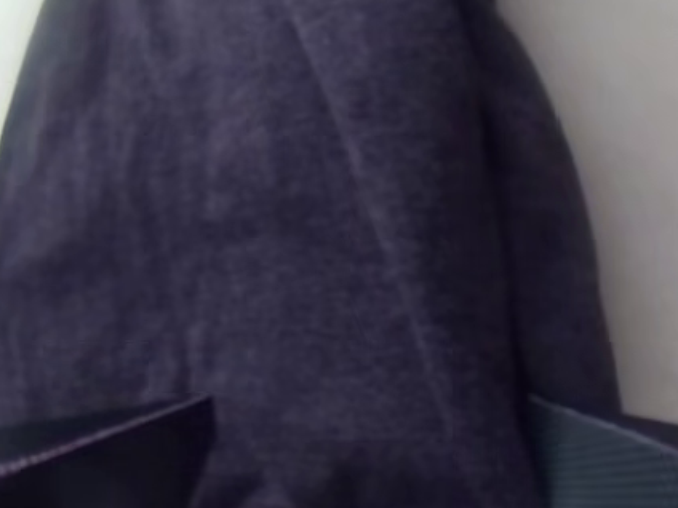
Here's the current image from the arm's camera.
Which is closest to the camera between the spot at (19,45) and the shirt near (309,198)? the shirt near (309,198)
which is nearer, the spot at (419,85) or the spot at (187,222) the spot at (419,85)
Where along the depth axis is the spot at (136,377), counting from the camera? 17cm
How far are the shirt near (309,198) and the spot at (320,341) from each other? 4cm
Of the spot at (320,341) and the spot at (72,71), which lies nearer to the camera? the spot at (320,341)
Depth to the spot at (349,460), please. 15cm
